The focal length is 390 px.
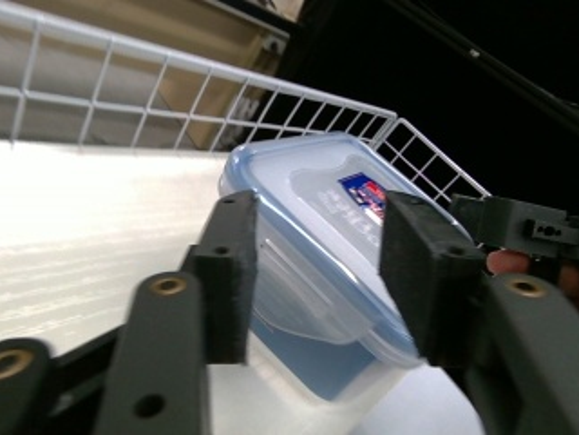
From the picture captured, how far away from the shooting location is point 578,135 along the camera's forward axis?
3.185 ft

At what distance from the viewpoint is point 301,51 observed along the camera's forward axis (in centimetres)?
136.3

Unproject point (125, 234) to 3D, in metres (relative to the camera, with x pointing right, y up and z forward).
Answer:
(-0.174, -0.018, 0.413)

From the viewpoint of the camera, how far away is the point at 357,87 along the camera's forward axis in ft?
4.309

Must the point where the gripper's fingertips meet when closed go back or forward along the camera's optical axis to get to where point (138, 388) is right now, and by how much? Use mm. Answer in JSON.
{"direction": "back", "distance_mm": 62}

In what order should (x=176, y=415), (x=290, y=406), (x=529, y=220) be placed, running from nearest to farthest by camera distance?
(x=176, y=415) < (x=529, y=220) < (x=290, y=406)

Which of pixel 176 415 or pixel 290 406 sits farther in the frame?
pixel 290 406

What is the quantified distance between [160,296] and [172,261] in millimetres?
368

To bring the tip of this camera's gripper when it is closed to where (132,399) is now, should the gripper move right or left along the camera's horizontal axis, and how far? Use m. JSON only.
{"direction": "left", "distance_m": 0.027}

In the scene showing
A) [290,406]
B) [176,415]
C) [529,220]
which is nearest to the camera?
[176,415]

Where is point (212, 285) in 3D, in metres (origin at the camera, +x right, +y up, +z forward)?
(-0.016, -0.014, 0.080)

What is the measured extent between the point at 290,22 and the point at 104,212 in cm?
111.9

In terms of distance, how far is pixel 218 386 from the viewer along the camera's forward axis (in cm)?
33.6

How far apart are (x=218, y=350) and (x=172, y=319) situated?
0.076ft

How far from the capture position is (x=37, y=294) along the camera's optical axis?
316 millimetres

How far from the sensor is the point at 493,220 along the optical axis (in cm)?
18.4

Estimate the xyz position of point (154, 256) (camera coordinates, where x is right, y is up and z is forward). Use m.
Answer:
(-0.143, -0.041, 0.415)

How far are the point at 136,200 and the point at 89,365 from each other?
1.373ft

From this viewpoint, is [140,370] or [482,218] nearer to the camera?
[140,370]

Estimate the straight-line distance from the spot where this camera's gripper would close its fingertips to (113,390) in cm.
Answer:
7.1

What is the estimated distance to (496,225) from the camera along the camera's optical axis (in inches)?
7.17

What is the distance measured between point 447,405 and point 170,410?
1.761 ft

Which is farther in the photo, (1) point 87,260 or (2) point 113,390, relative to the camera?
(1) point 87,260

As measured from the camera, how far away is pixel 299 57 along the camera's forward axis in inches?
53.84

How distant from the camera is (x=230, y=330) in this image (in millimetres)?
84

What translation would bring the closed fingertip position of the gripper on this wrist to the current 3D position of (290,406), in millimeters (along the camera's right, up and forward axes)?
(-6, -167, 248)
